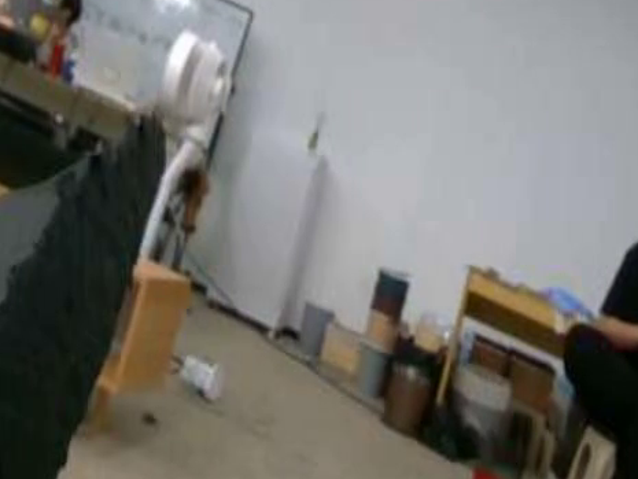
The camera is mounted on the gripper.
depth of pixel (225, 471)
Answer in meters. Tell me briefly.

In this image, the depth of pixel (225, 471) is roughly 2.182m.

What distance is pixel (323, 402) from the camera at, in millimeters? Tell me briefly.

From the viewpoint of this photo, pixel (323, 402) is 3564mm away.

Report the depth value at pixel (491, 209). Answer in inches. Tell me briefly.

The depth of pixel (491, 209) is 187.6in.

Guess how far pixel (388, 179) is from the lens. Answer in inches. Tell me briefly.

Looking through the camera, pixel (388, 179) is about 193.6in away.

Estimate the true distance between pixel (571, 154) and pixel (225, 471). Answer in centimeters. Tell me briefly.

The estimated distance from pixel (225, 471) to pixel (571, 154) is 342.0cm.

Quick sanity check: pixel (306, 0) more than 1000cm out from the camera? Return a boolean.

false

